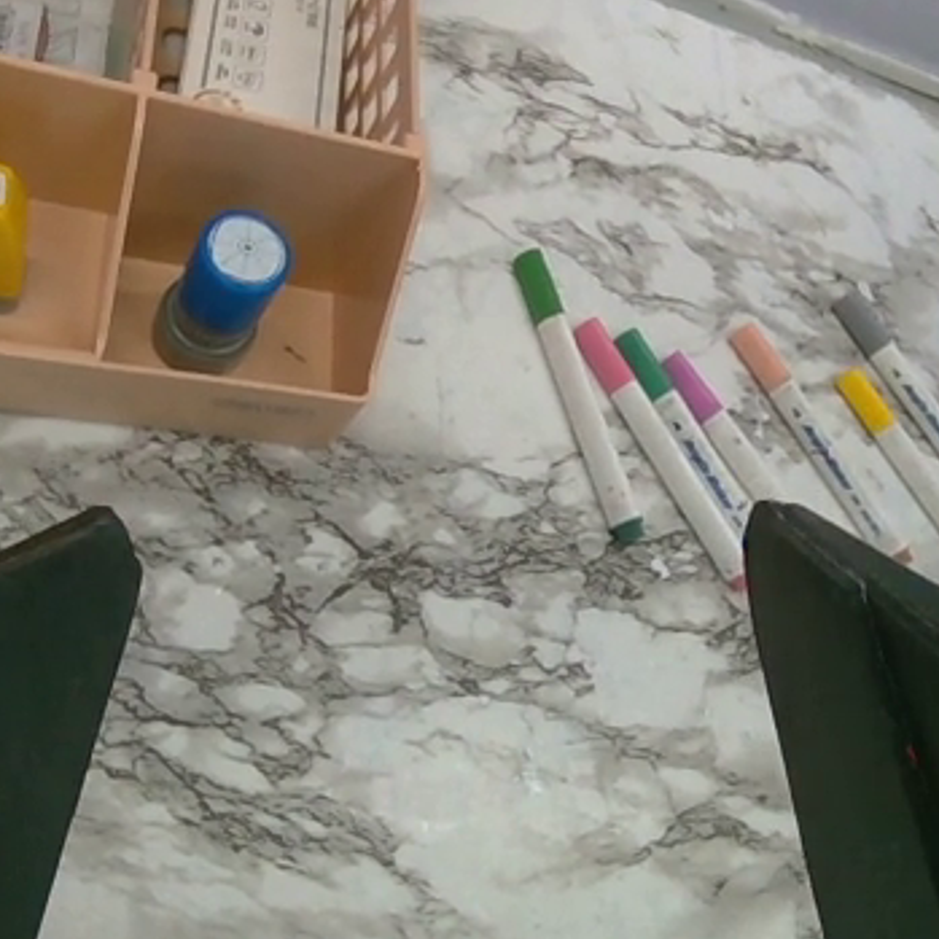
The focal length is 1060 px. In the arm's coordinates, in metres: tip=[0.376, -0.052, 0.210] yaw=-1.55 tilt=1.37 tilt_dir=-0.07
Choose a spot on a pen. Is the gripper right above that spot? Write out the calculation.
Pen: at (870, 407)
Where the gripper would land: (182, 743)
Gap right in the image ~ 0.284 m
Gap up in the image ~ 0.161 m
Image right, in the arm's axes = (cos(yaw), sin(yaw)) = (cos(-1.55), sin(-1.55)) = (0.021, -1.000)
Image up, in the arm's axes = (-sin(yaw), cos(yaw)) = (1.000, 0.021)
Move = gap right * image right + gap up * image up = 0.284 * (0.021, -1.000) + 0.161 * (1.000, 0.021) = (0.167, -0.281) m
New position = tip + move = (0.376, -0.052) + (0.167, -0.281) = (0.543, -0.333) m
Length of the move = sqrt(0.167**2 + (-0.281)**2) = 0.327 m
Lined up (within 0.02 m)? 0.327 >= 0.02, so no
